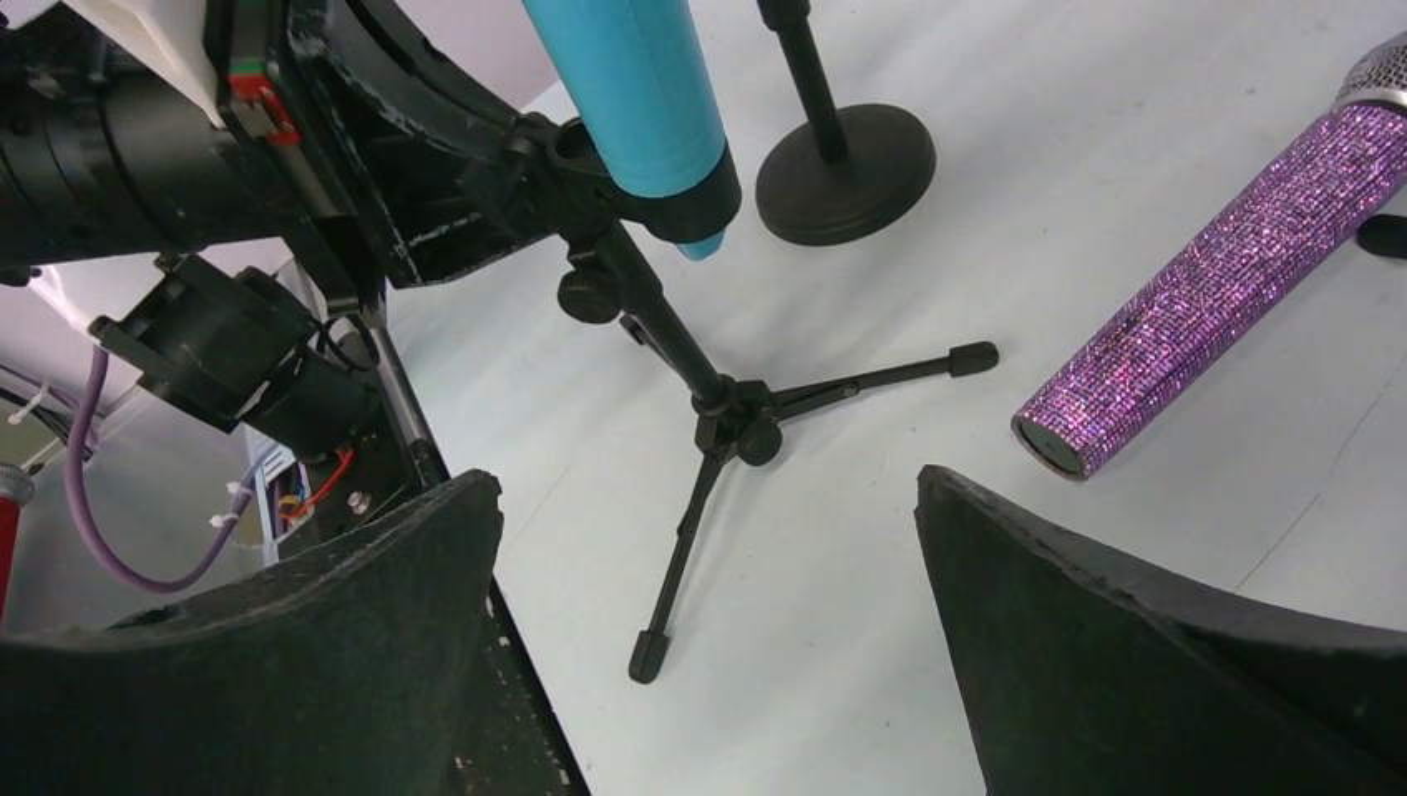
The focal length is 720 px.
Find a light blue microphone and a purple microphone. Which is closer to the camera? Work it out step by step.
Light blue microphone: pixel (623, 42), depth ≈ 15.0 cm
Purple microphone: pixel (1331, 181), depth ≈ 27.0 cm
Comparison: 15.0 < 27.0
Answer: light blue microphone
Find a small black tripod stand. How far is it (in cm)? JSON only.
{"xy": [613, 289], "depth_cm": 24.6}
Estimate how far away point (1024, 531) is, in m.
0.104
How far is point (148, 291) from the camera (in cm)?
37.8
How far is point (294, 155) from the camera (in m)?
0.178
